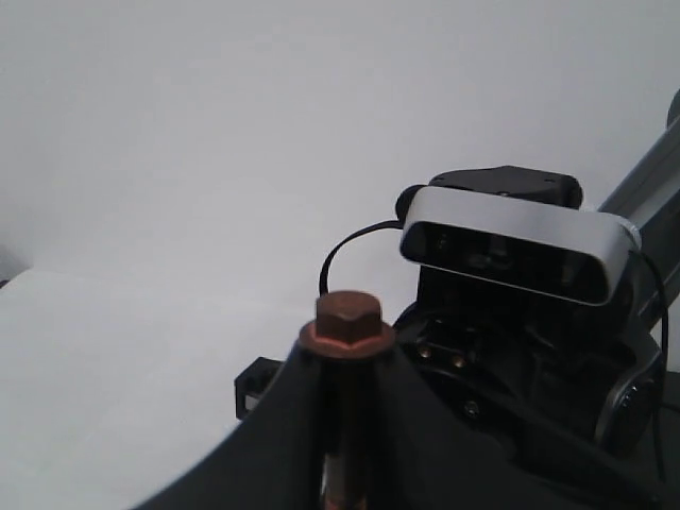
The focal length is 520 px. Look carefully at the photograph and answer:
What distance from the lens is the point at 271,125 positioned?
65.4cm

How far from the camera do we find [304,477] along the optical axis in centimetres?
6.8

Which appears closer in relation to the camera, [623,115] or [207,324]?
[623,115]

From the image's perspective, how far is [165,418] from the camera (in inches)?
19.23

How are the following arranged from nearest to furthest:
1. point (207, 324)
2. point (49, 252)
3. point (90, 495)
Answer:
point (90, 495) < point (207, 324) < point (49, 252)

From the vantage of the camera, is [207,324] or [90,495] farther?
[207,324]

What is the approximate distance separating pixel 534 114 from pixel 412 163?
0.144 metres

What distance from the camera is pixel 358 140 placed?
2.086ft

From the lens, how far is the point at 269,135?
25.90 inches

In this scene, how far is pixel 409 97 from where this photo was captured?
1.990 feet

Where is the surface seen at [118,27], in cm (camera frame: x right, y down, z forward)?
(-27.8, -25.8, 66.2)

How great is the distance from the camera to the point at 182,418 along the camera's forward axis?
0.490m

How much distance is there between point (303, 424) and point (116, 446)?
43.9cm

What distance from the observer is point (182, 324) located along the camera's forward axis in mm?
666

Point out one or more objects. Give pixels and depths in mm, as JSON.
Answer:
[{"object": "copper bolt", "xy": [347, 322], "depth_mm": 93}]

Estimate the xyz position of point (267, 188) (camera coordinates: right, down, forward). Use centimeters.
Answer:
(-9.5, -5.7, 68.0)

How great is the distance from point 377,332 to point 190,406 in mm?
460

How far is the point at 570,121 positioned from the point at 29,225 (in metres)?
0.744
